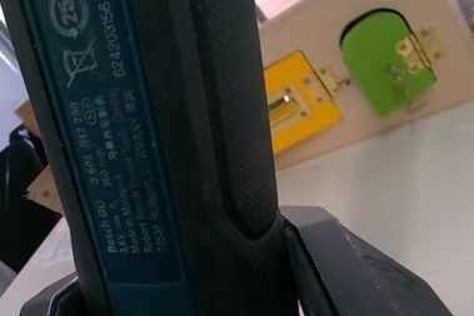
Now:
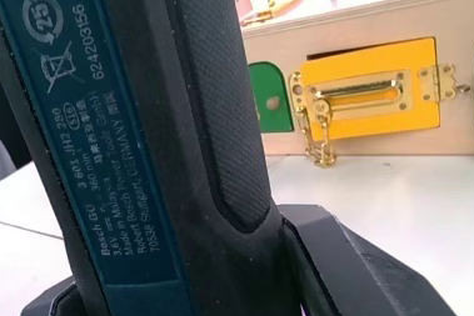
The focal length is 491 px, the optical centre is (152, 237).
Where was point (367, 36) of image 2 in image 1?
hidden
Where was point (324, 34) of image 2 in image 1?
hidden
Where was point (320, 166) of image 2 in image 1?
hidden
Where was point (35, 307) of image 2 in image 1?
on the gripper
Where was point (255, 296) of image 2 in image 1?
on the gripper
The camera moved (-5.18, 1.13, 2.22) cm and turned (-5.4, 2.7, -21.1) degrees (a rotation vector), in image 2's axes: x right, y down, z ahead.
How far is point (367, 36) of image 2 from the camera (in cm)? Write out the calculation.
In image 1: hidden, so can't triangulate
Depth by eye ≈ 35.8 cm
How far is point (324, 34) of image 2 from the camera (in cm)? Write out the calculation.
In image 1: hidden, so can't triangulate
Depth by eye ≈ 37.8 cm
